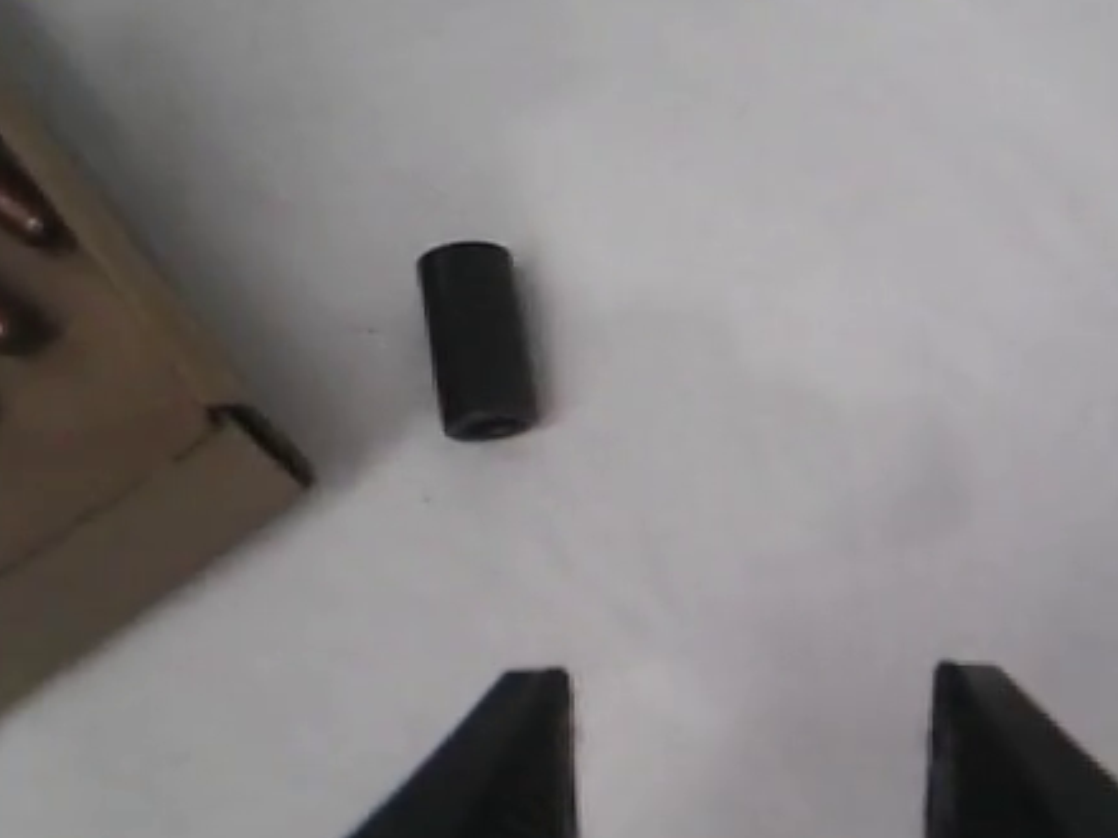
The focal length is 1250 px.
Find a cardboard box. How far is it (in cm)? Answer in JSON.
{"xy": [49, 549], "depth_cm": 20.3}
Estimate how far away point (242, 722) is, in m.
0.237
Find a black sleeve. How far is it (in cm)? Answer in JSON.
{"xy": [476, 341], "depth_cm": 24.9}
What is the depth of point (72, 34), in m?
0.269
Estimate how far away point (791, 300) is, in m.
0.277
